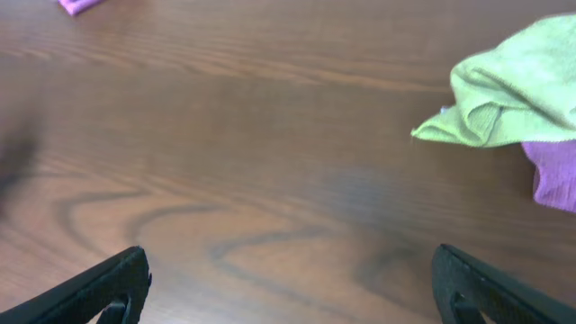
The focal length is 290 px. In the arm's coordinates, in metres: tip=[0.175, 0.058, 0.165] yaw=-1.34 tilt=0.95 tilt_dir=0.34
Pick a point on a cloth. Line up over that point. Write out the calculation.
Cloth: at (551, 156)
Spot straight below the gripper: (316, 303)
Gap right in the picture ≈ 0.215 m
Gap up in the picture ≈ 0.116 m
Picture right, in the arm's axes = (cos(yaw), sin(yaw)) = (cos(-1.34), sin(-1.34)) = (0.229, -0.973)
Picture up, in the arm's axes = (-sin(yaw), cos(yaw)) = (0.973, 0.229)
Move = gap right × picture right + gap up × picture up = 0.215 × (0.229, -0.973) + 0.116 × (0.973, 0.229) = (0.162, -0.183) m
Target = tip + move = (0.175, 0.058) + (0.162, -0.183) = (0.337, -0.125) m
Distance to move = √(0.162² + (-0.183)²) = 0.244 m
Lined up before the move (within 0.02 m)? 0.244 ≥ 0.02, so no
